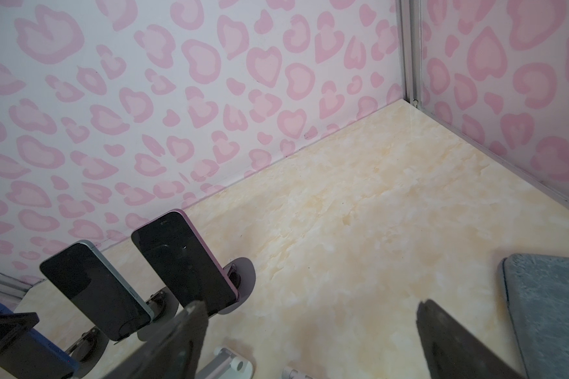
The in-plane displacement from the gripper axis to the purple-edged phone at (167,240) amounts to 0.175 metres to the left and 0.089 metres down.
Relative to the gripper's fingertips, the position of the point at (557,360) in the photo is lower.
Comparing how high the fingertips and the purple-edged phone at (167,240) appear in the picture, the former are lower.
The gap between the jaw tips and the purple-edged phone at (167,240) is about 0.251 metres.
